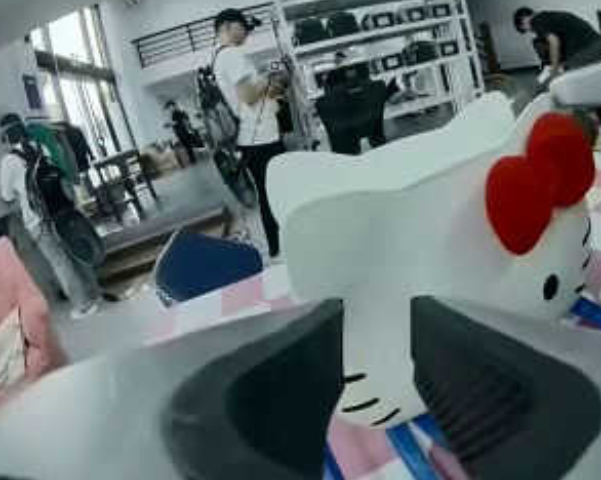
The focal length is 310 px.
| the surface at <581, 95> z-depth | 137 millimeters |
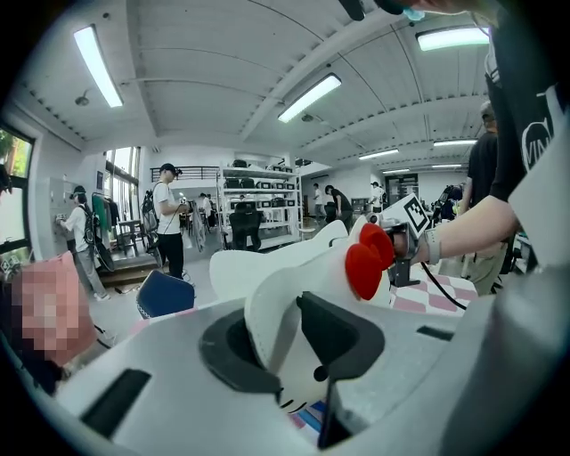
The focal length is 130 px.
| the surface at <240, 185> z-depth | 2663 millimeters |
